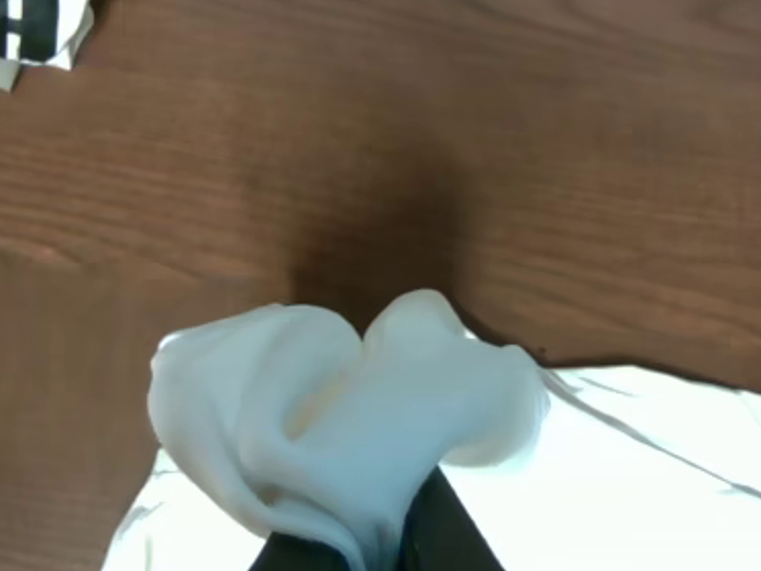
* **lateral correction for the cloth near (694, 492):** Right
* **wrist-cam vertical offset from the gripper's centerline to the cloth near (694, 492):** Down by 223 mm
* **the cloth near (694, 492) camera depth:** 376 mm
